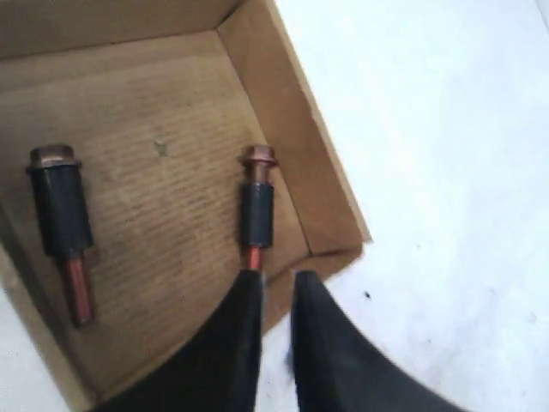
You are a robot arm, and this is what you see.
(1) Depth check: which is nearer the camera, the spot at (182, 106) or the spot at (15, 181)? Format: JSON
Solution: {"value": "spot at (15, 181)"}
(2) dist the spot at (303, 188) to the spot at (397, 379) (mm)? Format: JSON
Solution: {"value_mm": 171}
(3) Hey, which is nearer the camera, the spot at (136, 331) or the spot at (397, 379)? Format: JSON
Solution: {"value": "spot at (397, 379)"}
(4) camera to the spot at (449, 211) distance pls
Report lengths in mm. Format: JSON
Solution: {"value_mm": 340}
